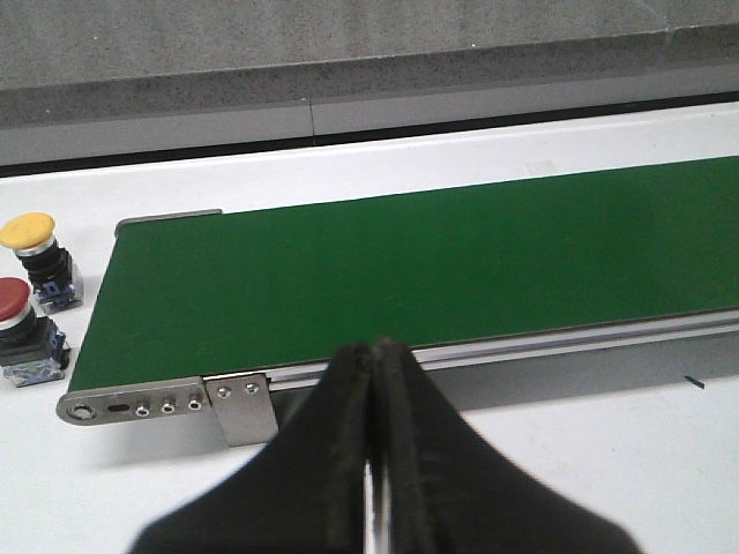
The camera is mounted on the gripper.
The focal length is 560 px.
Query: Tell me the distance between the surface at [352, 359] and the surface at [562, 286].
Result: 28.0 centimeters
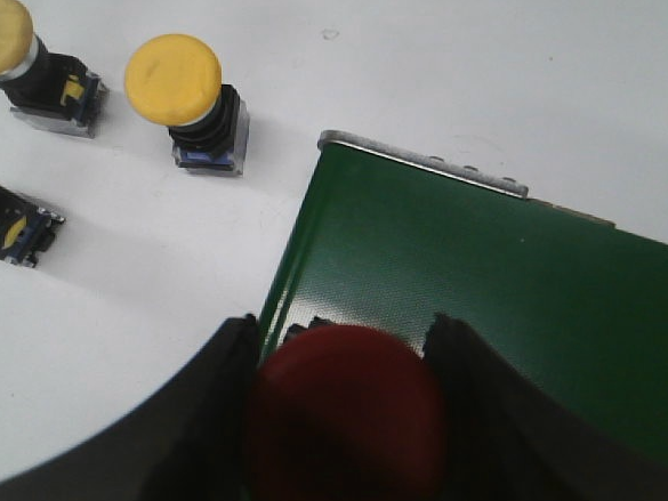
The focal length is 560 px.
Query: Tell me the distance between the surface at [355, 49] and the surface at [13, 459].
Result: 25.8 centimeters
